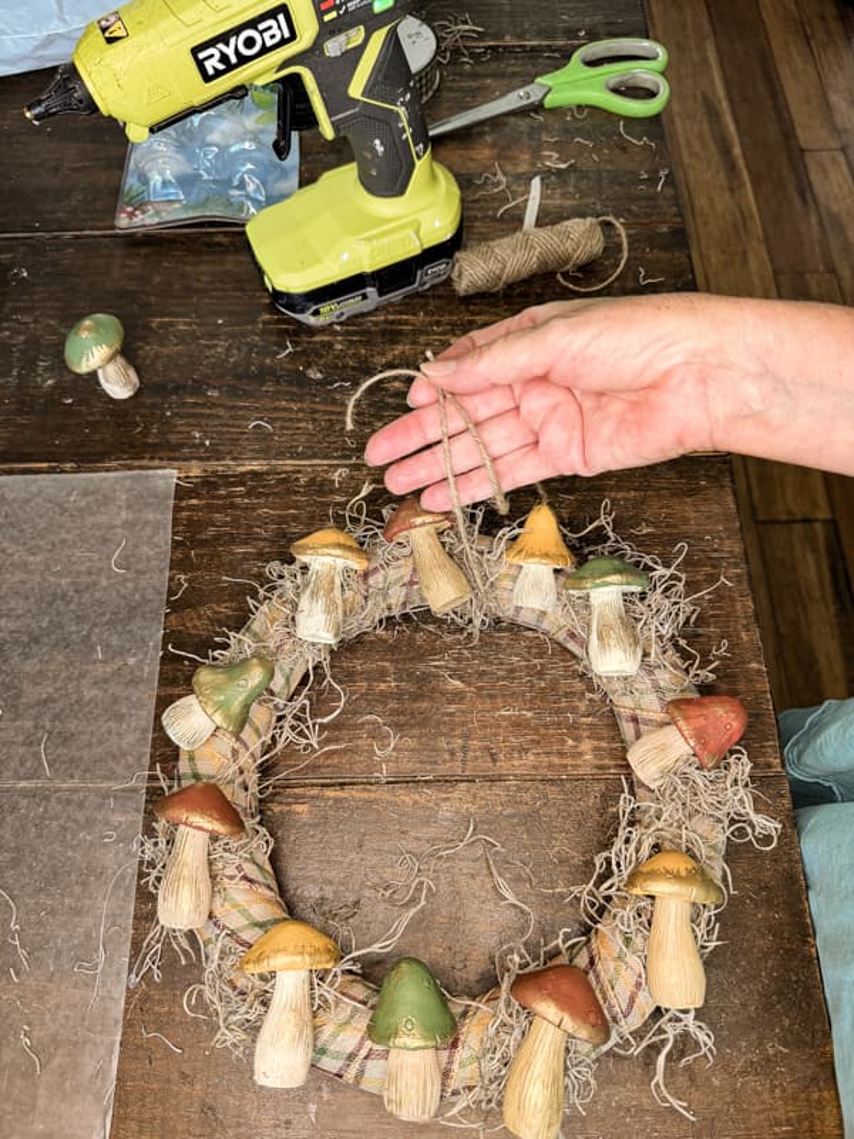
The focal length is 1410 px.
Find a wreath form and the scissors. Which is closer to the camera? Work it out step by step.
Wreath form: at (604, 896), depth ≈ 73.1 cm
Scissors: at (587, 84), depth ≈ 90.1 cm
Depths: 73.1 < 90.1
Closer: wreath form
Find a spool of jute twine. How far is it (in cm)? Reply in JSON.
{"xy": [535, 256], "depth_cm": 83.6}
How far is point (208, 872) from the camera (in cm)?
71.3
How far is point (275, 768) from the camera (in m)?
0.755
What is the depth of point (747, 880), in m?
0.730
